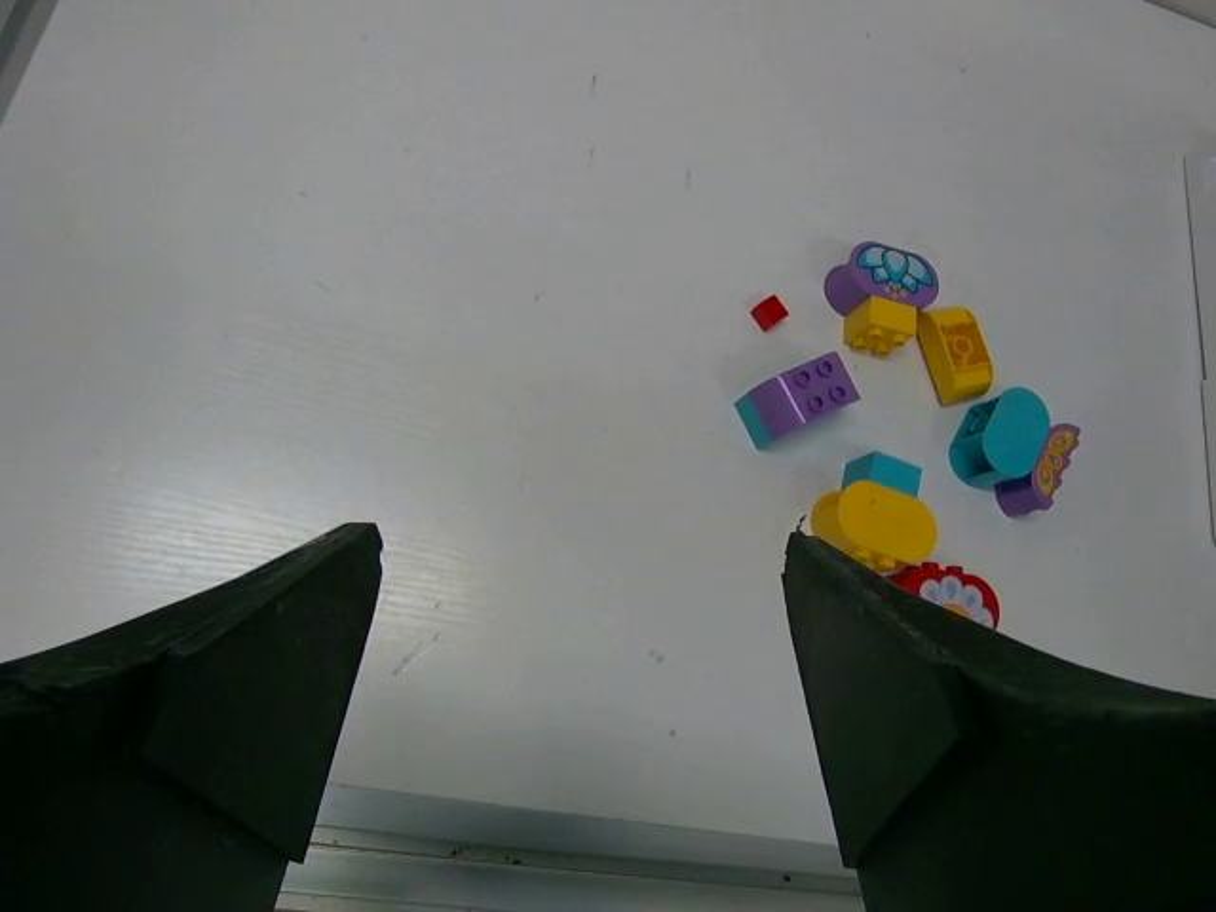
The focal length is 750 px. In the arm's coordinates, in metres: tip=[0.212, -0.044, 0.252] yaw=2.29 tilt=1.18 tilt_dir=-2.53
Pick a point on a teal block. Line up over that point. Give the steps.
Teal block: at (876, 466)
Where the gripper would land: (471, 623)
Gap right in the picture ≈ 0.219 m
Gap up in the picture ≈ 0.090 m
Picture right, in the arm's axes = (cos(yaw), sin(yaw)) = (cos(2.29), sin(2.29)) = (-0.659, 0.752)
Picture up, in the arm's axes = (-sin(yaw), cos(yaw)) = (-0.752, -0.659)
Move = gap right * picture right + gap up * picture up = 0.219 * (-0.659, 0.752) + 0.090 * (-0.752, -0.659) = (-0.212, 0.105) m
New position = tip + move = (0.212, -0.044) + (-0.212, 0.105) = (0.000, 0.061) m
Length of the move = sqrt((-0.212)^2 + 0.105^2) = 0.237 m
Lined up before moving (within 0.02 m)? 0.237 >= 0.02, so no
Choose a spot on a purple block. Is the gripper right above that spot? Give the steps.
Purple block: at (880, 270)
Where the gripper would land: (471, 623)
Gap right in the picture ≈ 0.232 m
Gap up in the picture ≈ 0.215 m
Picture right, in the arm's axes = (cos(yaw), sin(yaw)) = (cos(2.29), sin(2.29)) = (-0.659, 0.752)
Picture up, in the arm's axes = (-sin(yaw), cos(yaw)) = (-0.752, -0.659)
Move = gap right * picture right + gap up * picture up = 0.232 * (-0.659, 0.752) + 0.215 * (-0.752, -0.659) = (-0.315, 0.033) m
New position = tip + move = (0.212, -0.044) + (-0.315, 0.033) = (-0.103, -0.011) m
Length of the move = sqrt((-0.315)^2 + 0.033^2) = 0.317 m
Lined up (within 0.02 m)? 0.317 >= 0.02, so no
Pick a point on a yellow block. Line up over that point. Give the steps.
Yellow block: at (952, 342)
Where the gripper would land: (471, 623)
Gap right in the picture ≈ 0.288 m
Gap up in the picture ≈ 0.179 m
Picture right, in the arm's axes = (cos(yaw), sin(yaw)) = (cos(2.29), sin(2.29)) = (-0.659, 0.752)
Picture up, in the arm's axes = (-sin(yaw), cos(yaw)) = (-0.752, -0.659)
Move = gap right * picture right + gap up * picture up = 0.288 * (-0.659, 0.752) + 0.179 * (-0.752, -0.659) = (-0.324, 0.099) m
New position = tip + move = (0.212, -0.044) + (-0.324, 0.099) = (-0.112, 0.055) m
Length of the move = sqrt((-0.324)^2 + 0.099^2) = 0.339 m
Lined up before moving (within 0.02 m)? 0.339 >= 0.02, so no
